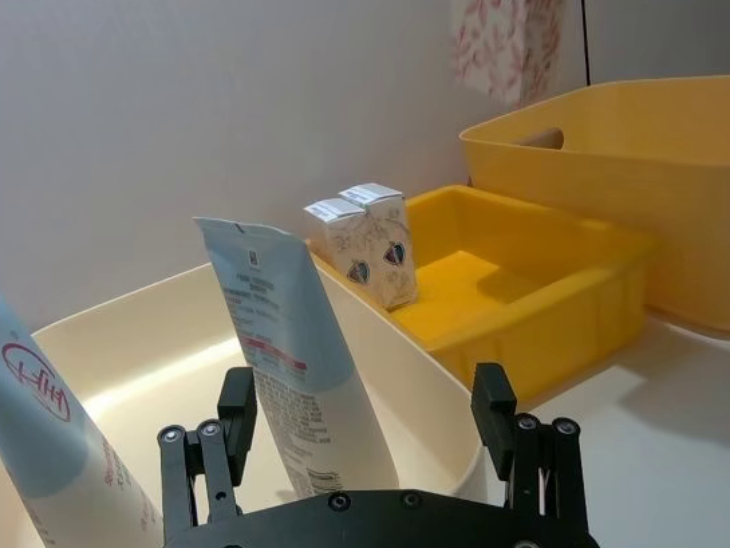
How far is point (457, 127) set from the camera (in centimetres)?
53.0

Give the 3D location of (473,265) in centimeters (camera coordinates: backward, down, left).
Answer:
(-51.0, -0.8, -10.3)

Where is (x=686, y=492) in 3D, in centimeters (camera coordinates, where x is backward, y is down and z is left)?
(-25.1, 10.4, -15.2)

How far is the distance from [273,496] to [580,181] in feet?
0.963

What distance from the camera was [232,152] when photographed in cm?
44.7

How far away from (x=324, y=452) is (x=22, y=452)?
0.351ft

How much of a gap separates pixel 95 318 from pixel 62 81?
18.7cm

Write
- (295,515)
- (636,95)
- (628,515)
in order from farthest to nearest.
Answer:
1. (636,95)
2. (628,515)
3. (295,515)

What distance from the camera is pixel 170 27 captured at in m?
0.401

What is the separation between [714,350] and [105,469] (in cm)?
34.6

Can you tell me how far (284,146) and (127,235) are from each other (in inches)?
6.01

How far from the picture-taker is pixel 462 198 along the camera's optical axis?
51.0cm

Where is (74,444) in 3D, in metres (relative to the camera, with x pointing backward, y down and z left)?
(-0.190, 0.063, 0.108)

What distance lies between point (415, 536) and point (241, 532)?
0.039 m

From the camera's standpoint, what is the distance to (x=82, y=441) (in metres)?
0.197

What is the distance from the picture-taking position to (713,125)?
0.485 m

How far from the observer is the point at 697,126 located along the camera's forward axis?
0.498 m

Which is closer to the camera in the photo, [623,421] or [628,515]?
[628,515]

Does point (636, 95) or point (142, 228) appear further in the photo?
point (636, 95)

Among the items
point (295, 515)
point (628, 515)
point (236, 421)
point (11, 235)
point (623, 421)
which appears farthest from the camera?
point (11, 235)

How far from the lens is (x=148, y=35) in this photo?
39.6 centimetres

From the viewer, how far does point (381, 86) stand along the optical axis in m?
0.485

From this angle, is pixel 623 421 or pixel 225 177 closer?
pixel 623 421
